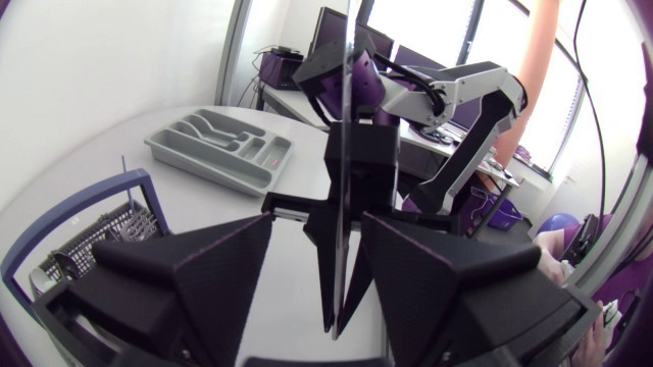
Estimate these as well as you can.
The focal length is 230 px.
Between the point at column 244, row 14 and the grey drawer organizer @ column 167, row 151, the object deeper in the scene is the point at column 244, row 14.
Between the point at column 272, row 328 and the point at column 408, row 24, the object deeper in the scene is the point at column 408, row 24.
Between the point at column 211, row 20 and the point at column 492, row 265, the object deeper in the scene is the point at column 211, row 20.
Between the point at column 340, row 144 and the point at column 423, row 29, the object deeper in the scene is the point at column 423, row 29.
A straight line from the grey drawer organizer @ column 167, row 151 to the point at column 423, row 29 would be 2.48 m long.
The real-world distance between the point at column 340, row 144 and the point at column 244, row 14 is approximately 0.89 m.
